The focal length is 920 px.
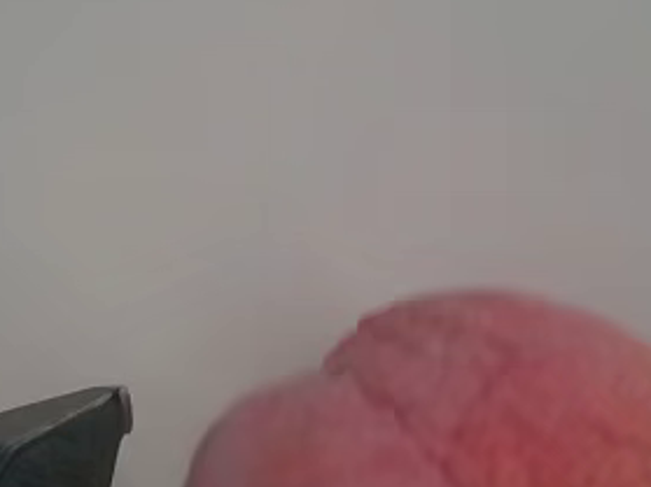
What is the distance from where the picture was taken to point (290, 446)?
78mm

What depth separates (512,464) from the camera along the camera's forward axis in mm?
78

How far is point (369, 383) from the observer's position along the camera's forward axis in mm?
88

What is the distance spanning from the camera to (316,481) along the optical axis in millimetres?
72

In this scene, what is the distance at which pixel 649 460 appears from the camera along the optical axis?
80mm

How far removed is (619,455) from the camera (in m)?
0.079
